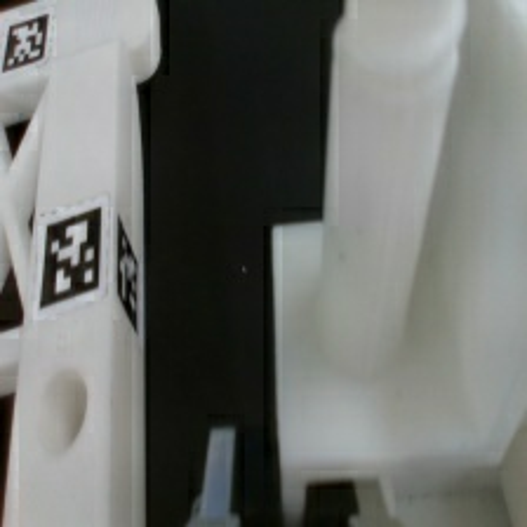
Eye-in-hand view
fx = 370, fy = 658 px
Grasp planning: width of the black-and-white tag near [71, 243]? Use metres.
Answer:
0.025 m.
